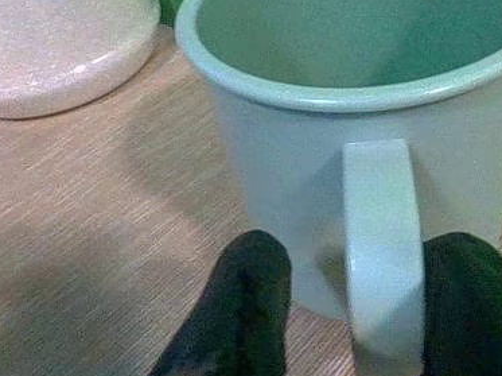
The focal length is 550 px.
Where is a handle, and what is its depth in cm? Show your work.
Position in the image: (382, 255)
Opposite edges: (345, 263), (423, 260)
Span in the image = sqrt((423 - 345)^2 + (263 - 260)^2) = 78 px
Physical span: about 1.2 cm
Depth = focal length * physical span / span in the image = 550 * 1.2 / 78 = 8.5 cm
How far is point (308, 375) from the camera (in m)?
0.147
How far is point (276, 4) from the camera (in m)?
0.159
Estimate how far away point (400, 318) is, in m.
0.085
